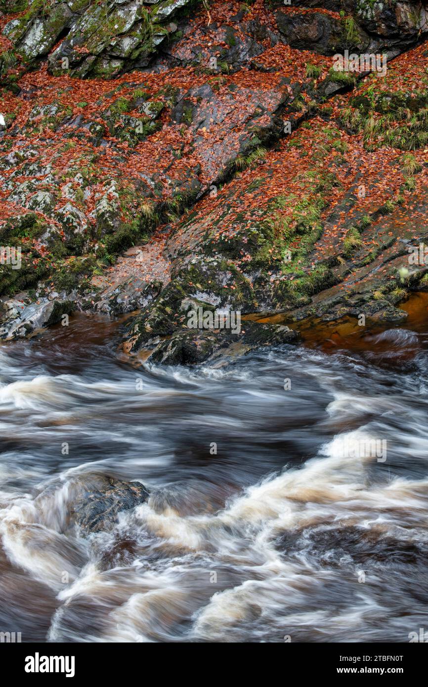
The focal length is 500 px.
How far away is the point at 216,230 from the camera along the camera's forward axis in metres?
11.9

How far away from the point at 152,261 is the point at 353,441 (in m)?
7.42

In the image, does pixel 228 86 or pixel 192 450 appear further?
pixel 228 86

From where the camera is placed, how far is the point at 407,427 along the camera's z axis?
7.23 m

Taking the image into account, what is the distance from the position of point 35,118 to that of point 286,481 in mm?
13342

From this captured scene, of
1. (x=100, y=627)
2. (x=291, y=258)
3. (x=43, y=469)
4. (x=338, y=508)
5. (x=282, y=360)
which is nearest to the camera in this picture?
(x=100, y=627)

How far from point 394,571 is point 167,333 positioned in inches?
256

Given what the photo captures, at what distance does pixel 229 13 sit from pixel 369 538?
15884mm

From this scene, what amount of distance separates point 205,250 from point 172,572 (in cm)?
788

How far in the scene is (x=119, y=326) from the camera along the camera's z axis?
36.6 ft

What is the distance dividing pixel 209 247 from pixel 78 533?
7.57m

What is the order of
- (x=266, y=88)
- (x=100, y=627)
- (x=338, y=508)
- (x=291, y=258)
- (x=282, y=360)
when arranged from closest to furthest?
(x=100, y=627) → (x=338, y=508) → (x=282, y=360) → (x=291, y=258) → (x=266, y=88)

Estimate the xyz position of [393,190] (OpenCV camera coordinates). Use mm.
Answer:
(4368, -3730, 12297)

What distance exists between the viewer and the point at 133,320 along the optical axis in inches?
439

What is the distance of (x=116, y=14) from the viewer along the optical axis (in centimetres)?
1549

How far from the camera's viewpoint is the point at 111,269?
12453mm

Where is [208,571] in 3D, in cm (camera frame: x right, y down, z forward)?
(-5, 220, 487)

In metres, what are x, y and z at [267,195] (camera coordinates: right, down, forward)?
(1.31, -3.61, 12.34)

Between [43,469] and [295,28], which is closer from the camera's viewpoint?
[43,469]

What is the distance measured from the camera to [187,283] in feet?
35.7

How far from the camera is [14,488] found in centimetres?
610

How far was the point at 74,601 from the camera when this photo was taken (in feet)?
15.1

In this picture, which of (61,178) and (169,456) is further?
(61,178)
